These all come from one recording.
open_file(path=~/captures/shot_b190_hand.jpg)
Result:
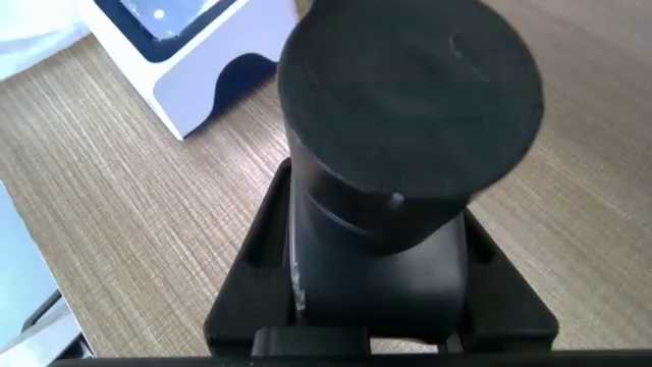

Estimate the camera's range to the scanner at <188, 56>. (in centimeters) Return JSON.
{"value_cm": 18.0}
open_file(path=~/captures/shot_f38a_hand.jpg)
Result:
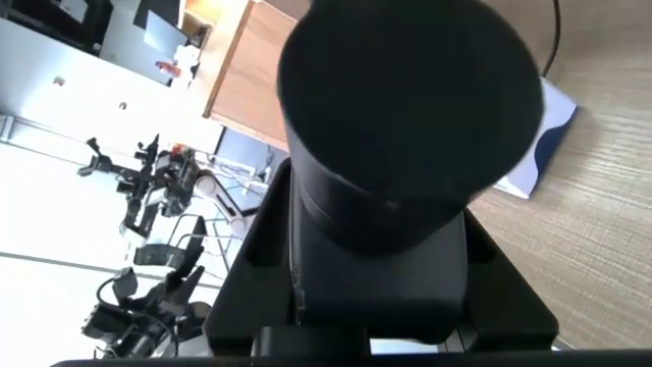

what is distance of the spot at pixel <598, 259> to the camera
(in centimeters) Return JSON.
{"value_cm": 28.4}
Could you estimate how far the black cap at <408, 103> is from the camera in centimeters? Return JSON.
{"value_cm": 4.5}
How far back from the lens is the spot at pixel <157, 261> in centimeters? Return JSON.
{"value_cm": 296.8}
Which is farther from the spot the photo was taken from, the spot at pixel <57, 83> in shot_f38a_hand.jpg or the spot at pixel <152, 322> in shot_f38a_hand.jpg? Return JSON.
{"value": "spot at pixel <57, 83> in shot_f38a_hand.jpg"}
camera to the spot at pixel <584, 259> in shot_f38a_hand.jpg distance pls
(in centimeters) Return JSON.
{"value_cm": 29.3}
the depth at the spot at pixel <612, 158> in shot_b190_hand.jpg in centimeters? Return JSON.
{"value_cm": 20.1}
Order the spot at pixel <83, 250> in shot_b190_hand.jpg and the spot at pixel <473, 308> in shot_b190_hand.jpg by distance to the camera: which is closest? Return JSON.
{"value": "spot at pixel <473, 308> in shot_b190_hand.jpg"}
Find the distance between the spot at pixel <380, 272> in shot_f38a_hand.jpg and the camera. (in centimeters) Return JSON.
{"value_cm": 6.9}
